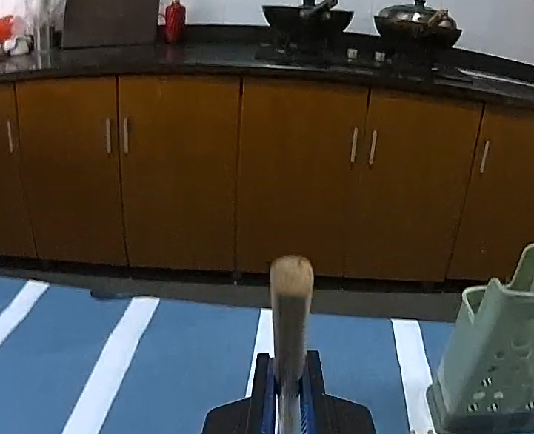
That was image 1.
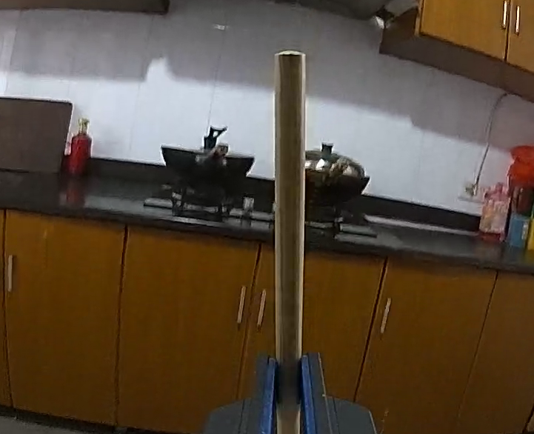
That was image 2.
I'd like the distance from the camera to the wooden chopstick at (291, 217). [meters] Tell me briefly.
About 0.11 metres from the camera.
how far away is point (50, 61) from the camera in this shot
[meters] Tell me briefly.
1.69 metres, roughly.
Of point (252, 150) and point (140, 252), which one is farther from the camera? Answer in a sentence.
The more distant is point (252, 150).
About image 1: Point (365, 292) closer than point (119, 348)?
No
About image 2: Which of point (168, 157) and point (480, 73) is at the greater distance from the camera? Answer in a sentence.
I'd go with point (480, 73).
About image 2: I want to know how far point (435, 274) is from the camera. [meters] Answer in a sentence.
I'd say 1.37 metres.
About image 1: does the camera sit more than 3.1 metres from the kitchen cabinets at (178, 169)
No
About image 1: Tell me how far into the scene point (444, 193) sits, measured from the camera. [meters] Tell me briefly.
Close to 1.45 metres.
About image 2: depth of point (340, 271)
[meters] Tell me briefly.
1.34 metres or so.
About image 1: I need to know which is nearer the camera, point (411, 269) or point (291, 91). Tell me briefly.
Point (291, 91), I think.
